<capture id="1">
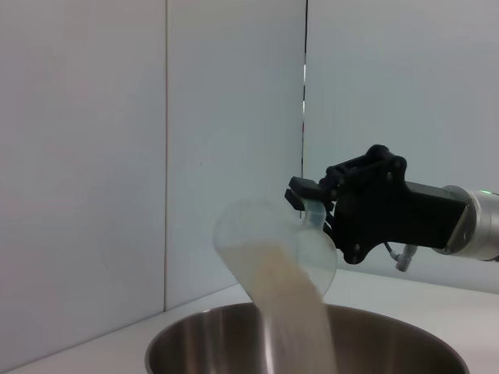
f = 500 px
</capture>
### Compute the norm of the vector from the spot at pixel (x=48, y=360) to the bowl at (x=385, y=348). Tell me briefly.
Straight line: 13.9 inches.

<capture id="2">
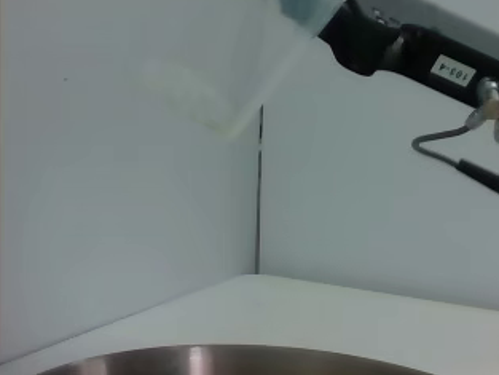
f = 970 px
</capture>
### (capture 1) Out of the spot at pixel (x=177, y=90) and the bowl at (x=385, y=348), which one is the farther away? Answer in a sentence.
The spot at pixel (x=177, y=90) is further away.

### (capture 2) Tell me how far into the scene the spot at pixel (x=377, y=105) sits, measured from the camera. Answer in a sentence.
Its depth is about 37.8 inches.

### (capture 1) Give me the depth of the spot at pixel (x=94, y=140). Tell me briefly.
Approximately 22.8 inches.

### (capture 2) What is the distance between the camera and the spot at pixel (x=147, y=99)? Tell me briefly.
Close to 32.7 inches.

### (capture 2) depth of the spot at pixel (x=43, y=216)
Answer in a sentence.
It's about 28.5 inches away.

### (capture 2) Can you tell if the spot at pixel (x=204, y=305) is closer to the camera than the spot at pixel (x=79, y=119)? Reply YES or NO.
NO

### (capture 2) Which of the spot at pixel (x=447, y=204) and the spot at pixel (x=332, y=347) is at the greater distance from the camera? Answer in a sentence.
The more distant is the spot at pixel (x=447, y=204).

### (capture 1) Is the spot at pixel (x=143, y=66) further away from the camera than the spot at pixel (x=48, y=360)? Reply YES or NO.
YES

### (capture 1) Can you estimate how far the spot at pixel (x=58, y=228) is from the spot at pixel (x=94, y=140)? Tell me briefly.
About 4.3 inches.

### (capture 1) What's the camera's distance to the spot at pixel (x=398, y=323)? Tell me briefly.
Close to 16.5 inches.

